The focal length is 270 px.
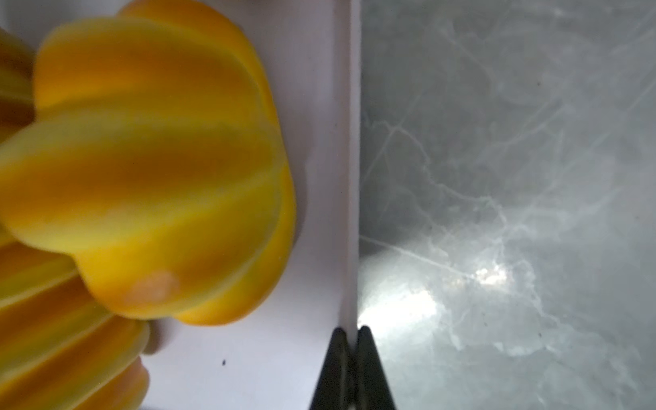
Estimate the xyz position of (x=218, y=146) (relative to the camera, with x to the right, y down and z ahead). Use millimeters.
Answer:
(-29, -15, 73)

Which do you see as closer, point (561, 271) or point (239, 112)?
point (239, 112)

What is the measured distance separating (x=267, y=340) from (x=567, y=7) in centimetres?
17.2

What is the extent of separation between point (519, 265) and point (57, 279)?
0.542 ft

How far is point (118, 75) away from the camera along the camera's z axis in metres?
0.070

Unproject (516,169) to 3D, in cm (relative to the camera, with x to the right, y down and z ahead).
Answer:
(7.5, -1.3, 10.1)

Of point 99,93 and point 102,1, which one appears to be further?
point 102,1

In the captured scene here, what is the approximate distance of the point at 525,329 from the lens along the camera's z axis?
116 mm

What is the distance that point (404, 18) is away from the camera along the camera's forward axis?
95mm

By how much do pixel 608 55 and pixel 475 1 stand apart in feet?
0.168

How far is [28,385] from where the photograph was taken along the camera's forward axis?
9.1cm

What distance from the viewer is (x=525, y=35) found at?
8.9cm

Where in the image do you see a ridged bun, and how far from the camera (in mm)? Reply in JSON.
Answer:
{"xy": [146, 171], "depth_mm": 66}

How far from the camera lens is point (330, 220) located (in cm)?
11.5

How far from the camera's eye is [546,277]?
10.9cm

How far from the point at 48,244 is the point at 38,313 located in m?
0.037

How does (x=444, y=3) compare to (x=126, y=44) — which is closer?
(x=126, y=44)

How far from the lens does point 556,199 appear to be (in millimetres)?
100
